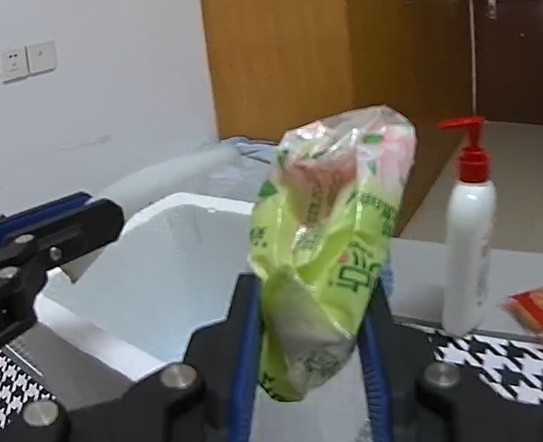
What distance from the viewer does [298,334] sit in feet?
0.351

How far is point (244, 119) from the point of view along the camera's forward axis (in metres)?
1.714

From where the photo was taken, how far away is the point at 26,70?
1.082 m

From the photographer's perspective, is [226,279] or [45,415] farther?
[226,279]

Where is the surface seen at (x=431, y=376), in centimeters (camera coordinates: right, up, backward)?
(3.0, -3.0, -8.1)

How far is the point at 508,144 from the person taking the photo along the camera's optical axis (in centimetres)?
296.8

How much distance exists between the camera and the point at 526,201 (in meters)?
2.179

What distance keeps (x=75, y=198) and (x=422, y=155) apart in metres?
2.261

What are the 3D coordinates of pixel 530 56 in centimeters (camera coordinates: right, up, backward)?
(205.6, 126.7, -308.5)

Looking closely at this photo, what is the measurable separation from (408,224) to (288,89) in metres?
0.991

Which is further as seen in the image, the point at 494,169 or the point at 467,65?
the point at 467,65

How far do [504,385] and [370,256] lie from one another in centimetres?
31.0

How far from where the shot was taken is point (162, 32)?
145.7cm

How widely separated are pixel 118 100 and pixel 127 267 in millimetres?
1189

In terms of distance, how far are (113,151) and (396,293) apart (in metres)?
1.148

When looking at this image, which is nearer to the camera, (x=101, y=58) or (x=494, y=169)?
(x=101, y=58)

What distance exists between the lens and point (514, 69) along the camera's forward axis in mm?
3206

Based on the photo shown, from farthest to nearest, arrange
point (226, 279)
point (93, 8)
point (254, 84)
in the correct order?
point (254, 84)
point (93, 8)
point (226, 279)

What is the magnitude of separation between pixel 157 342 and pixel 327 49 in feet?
4.157

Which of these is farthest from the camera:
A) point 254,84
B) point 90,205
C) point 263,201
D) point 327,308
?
point 254,84

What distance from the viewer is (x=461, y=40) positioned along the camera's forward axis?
9.678 ft

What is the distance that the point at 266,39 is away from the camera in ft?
4.958

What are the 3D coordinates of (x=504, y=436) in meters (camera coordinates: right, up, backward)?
(0.037, -0.037, -0.063)
